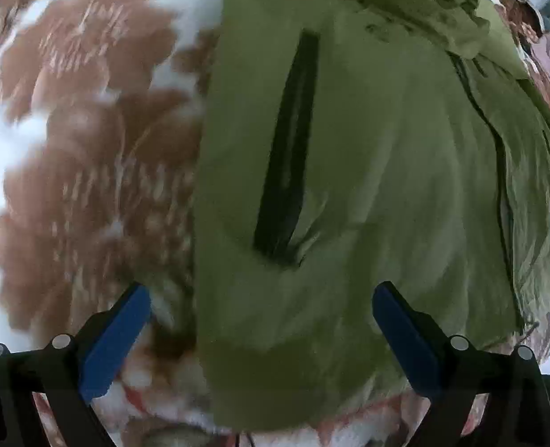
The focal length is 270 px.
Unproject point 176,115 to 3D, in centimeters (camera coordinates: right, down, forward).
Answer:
(-7.0, -7.8, 17.8)

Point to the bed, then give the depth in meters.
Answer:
(56,138), 0.153 meters

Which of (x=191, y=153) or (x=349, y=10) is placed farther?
(x=349, y=10)

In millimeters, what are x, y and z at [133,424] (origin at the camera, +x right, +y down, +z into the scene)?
(-88, 132, 124)

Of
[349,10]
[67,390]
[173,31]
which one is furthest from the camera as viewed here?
[349,10]

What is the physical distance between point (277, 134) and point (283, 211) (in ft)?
0.170

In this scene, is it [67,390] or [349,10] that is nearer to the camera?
[67,390]

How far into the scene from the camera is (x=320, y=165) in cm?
17.7

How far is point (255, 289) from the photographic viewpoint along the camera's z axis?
15.1 cm

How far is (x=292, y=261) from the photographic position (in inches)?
6.27

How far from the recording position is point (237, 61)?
0.176m

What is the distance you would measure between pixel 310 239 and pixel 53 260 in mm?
171

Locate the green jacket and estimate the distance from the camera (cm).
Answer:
(368,183), 18.5 cm

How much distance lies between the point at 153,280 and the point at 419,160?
21.9 cm

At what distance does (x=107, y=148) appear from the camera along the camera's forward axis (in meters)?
0.162

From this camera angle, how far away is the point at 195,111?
7.17 inches

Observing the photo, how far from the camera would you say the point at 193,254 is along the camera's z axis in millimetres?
162

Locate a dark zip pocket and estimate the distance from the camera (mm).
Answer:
(288, 147), 172 mm

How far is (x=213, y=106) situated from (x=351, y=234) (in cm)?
12.3

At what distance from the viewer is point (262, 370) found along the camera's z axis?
143 millimetres
